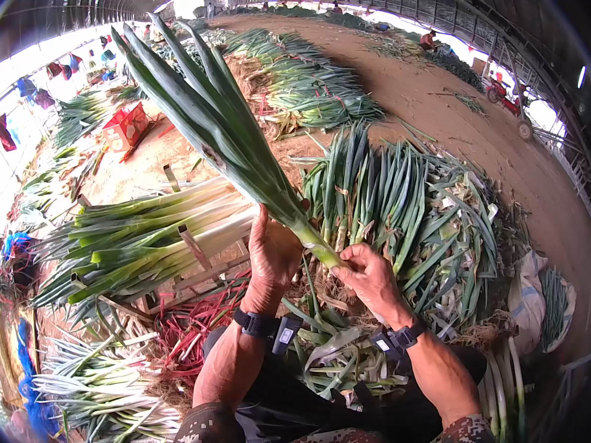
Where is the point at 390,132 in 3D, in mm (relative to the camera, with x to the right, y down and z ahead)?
(762, -699, 1586)

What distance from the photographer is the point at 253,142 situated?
350 millimetres

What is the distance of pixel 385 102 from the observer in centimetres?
192.7

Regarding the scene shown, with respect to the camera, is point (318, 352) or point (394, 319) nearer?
point (394, 319)

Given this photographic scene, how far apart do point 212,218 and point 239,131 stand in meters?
0.403

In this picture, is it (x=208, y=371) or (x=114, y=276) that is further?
(x=114, y=276)

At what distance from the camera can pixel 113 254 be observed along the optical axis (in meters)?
0.484

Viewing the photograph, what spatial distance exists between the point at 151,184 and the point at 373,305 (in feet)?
4.445

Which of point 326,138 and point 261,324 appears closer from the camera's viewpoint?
point 261,324

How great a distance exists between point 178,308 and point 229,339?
636mm

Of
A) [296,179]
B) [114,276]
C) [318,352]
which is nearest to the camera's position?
[114,276]

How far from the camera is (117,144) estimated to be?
1.301 metres

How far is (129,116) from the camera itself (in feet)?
4.237

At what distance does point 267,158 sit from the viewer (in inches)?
14.07

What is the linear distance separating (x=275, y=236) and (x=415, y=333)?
27.7 cm

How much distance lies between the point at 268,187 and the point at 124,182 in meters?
1.391

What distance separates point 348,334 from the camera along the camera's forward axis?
0.681 meters

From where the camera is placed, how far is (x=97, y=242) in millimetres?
479

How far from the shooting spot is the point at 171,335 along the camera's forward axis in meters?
0.725

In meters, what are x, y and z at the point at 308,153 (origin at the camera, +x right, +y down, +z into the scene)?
(0.084, -0.418, 1.353)

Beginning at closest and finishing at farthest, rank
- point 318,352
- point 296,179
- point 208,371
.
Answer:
point 208,371
point 318,352
point 296,179

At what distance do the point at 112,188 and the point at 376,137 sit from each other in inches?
74.60

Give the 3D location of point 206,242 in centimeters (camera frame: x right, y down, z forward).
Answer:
(-27.1, 6.6, 65.7)
